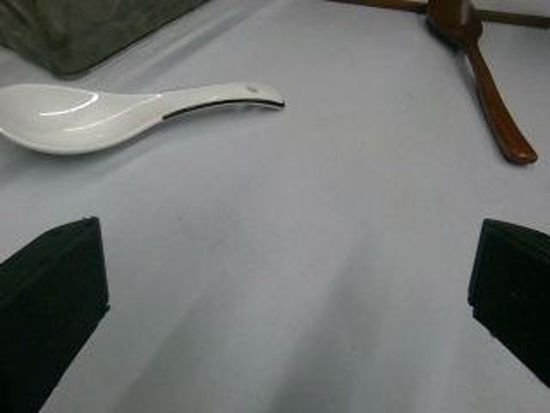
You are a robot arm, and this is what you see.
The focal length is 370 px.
(1) What's the range from the camera to the white spoon at (x=114, y=112)? Tell me briefly.
Solution: About 0.166 meters from the camera.
(2) Please tell me the depth of the wooden spoon at (x=483, y=73) as seen from the camera. Answer in a sentence.
Solution: The depth is 0.248 meters.
(3) What depth would a depth sensor at the camera report for the surface at (x=320, y=276)? Answer in a sentence.
Solution: That's 0.148 meters.
(4) Estimate depth: the surface at (x=21, y=138). Answer in a sentence.
Solution: Its depth is about 0.137 meters.
(5) what depth is the surface at (x=52, y=71) at
Tell me briefly.
Solution: 0.186 meters from the camera.
(6) Is the surface at (x=229, y=42) more distant from the camera than 0.2 meters?
Solution: yes
(7) How far is the surface at (x=116, y=55) from me, looking through this camera? Tell me briefly.
Solution: 0.206 meters from the camera.
(8) depth of the surface at (x=334, y=100)
Tell me briefly.
Solution: Looks like 0.218 meters.
